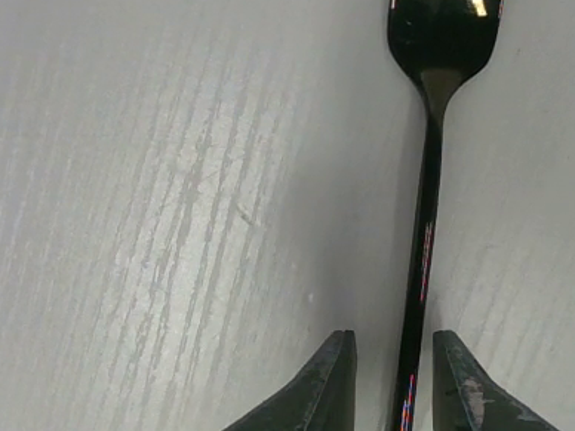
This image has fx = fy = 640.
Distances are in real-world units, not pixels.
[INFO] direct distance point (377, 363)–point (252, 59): 2.9 in
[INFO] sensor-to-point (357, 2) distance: 5.4 in
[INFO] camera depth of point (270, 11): 5.5 in
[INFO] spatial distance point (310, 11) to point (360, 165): 1.3 in
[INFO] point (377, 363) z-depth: 5.9 in
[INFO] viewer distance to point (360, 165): 5.6 in
